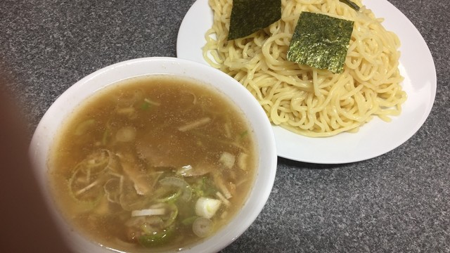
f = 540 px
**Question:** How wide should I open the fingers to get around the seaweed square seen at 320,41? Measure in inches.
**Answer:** 2.3 inches

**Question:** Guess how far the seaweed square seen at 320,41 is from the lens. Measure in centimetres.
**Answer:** 51.5 centimetres

